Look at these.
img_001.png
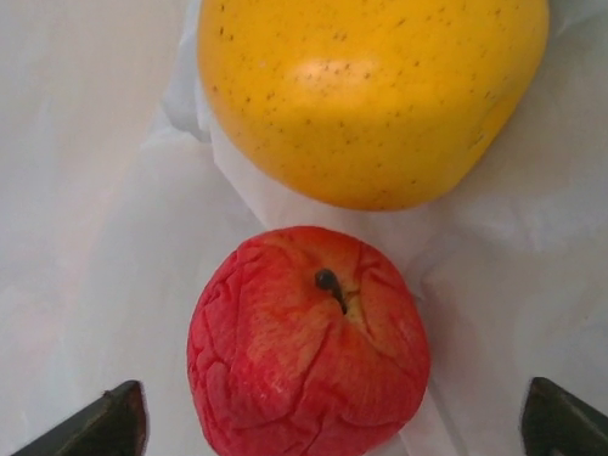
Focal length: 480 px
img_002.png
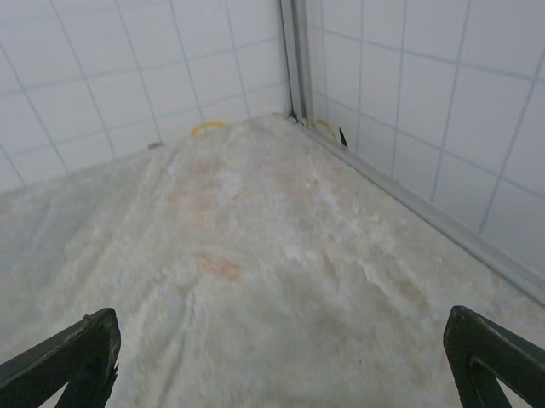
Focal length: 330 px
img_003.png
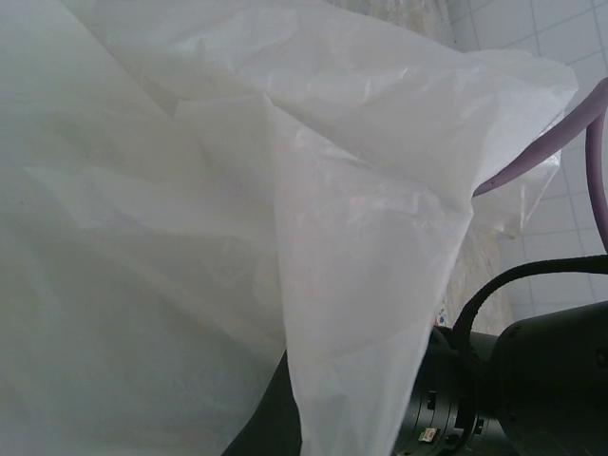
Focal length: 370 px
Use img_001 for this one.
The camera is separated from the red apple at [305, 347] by 10.0 cm.
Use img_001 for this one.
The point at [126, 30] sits 28.0 cm from the camera.
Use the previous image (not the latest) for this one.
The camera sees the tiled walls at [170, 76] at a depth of 49.4 cm.
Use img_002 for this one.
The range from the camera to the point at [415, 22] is 31.7 cm.
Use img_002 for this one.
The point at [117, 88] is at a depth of 47.3 cm.
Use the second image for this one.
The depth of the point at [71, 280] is 29.8 cm.
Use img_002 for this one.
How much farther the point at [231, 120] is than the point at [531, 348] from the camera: 50.0 cm.
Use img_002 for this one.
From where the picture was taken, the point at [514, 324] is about 21.1 cm away.
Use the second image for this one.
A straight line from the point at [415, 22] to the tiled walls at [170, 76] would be 34.1 cm long.
